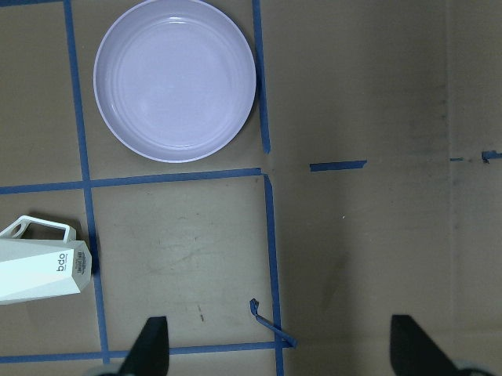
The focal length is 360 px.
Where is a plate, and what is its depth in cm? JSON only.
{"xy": [175, 72], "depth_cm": 46.2}
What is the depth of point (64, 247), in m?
0.439
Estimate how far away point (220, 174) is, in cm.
47.7
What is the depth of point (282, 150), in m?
0.472
